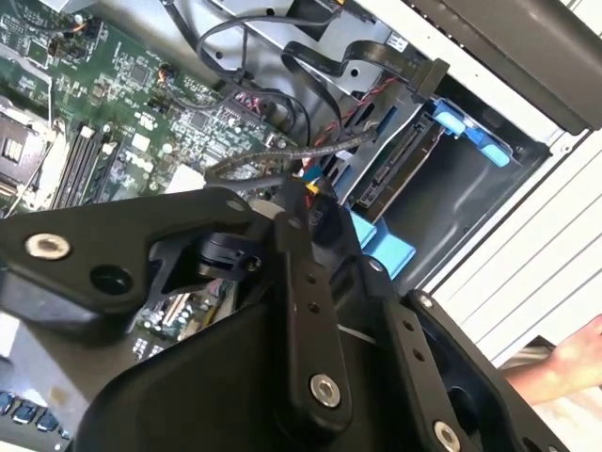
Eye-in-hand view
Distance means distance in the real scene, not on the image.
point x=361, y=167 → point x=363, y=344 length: 5.7 inches
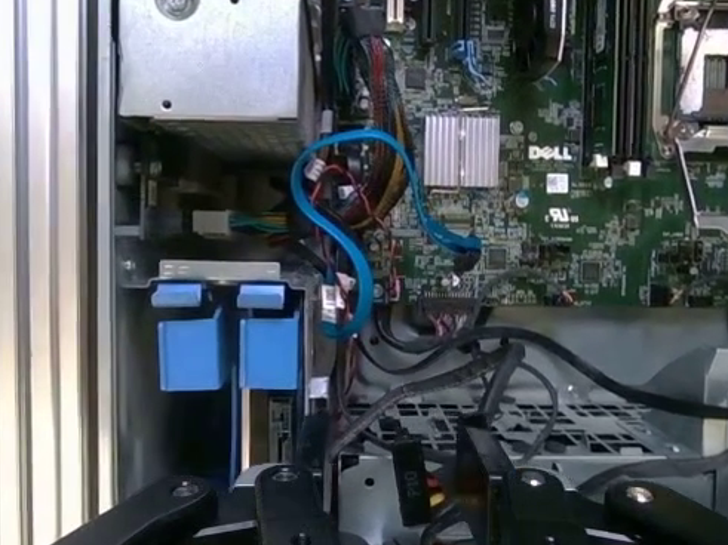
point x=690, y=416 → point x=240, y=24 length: 10.8 inches
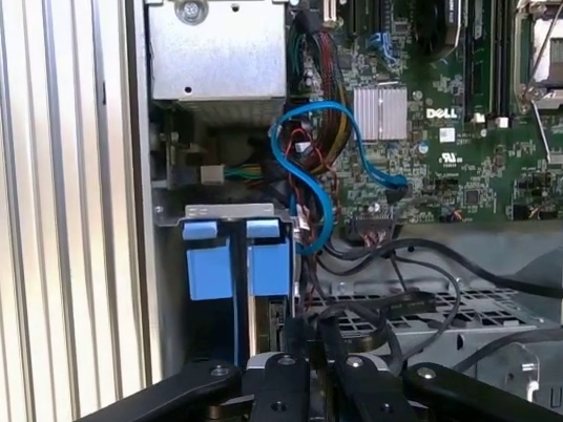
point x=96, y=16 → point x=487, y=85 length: 12.6 inches
